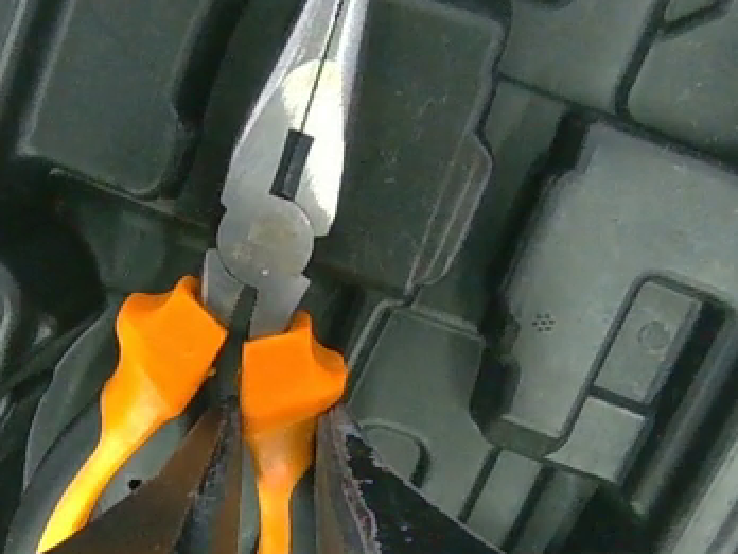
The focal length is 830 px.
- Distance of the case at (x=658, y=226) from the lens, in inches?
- Approx. 5.6 inches
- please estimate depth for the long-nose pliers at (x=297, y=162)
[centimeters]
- Approx. 13.3 centimeters
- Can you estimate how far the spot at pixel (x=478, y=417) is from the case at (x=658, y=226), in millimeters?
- Approx. 47 millimeters
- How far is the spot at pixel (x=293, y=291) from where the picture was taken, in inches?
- Approx. 5.4 inches
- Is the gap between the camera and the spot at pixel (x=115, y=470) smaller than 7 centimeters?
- No
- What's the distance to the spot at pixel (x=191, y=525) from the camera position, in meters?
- Approx. 0.088 meters
